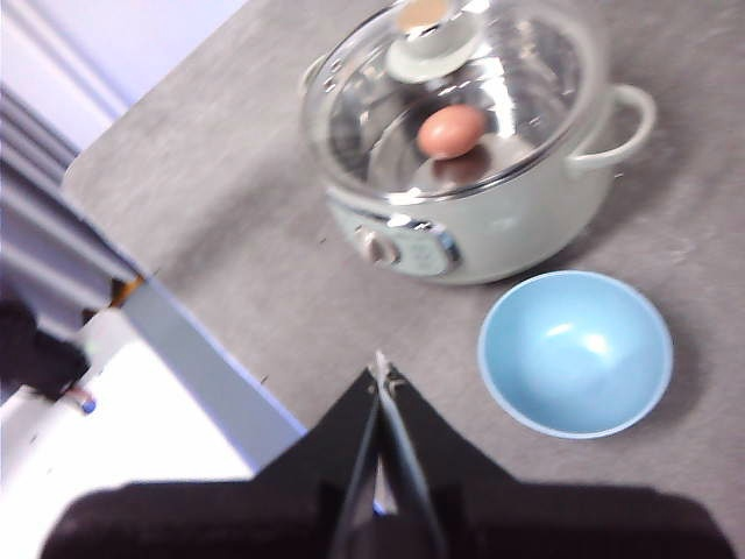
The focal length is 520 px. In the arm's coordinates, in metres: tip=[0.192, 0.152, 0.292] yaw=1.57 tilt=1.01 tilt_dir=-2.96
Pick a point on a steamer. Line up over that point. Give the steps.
Steamer: at (489, 223)
Spot straight below the gripper: (496, 547)
Offset right in the picture: about 0.029 m
Offset up in the picture: about 0.186 m
Picture right, in the arm's axes = (cos(yaw), sin(yaw)) = (cos(1.57), sin(1.57)) = (0.001, 1.000)
Picture up, in the arm's axes = (-sin(yaw), cos(yaw)) = (-1.000, 0.001)
Move = offset right * picture right + offset up * picture up = 0.029 * (0.001, 1.000) + 0.186 * (-1.000, 0.001) = (-0.186, 0.029) m
Goal = tip + move = (0.192, 0.152) + (-0.186, 0.029) = (0.006, 0.181) m
Distance to move = sqrt((-0.186)^2 + 0.029^2) = 0.188 m
Lined up already (within 0.02 m)? 0.188 >= 0.02, so no
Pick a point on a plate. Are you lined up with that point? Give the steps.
Plate: at (576, 353)
Spot straight below the gripper: (496, 547)
Offset right in the picture: about 0.076 m
Offset up in the picture: about 0.123 m
Picture right, in the arm's axes = (cos(yaw), sin(yaw)) = (cos(1.57), sin(1.57)) = (0.001, 1.000)
Picture up, in the arm's axes = (-sin(yaw), cos(yaw)) = (-1.000, 0.001)
Move = offset right * picture right + offset up * picture up = 0.076 * (0.001, 1.000) + 0.123 * (-1.000, 0.001) = (-0.123, 0.076) m
Goal = tip + move = (0.192, 0.152) + (-0.123, 0.076) = (0.069, 0.228) m
Distance to move = sqrt((-0.123)^2 + 0.076^2) = 0.145 m
Lined up (within 0.02 m)? 0.145 >= 0.02, so no
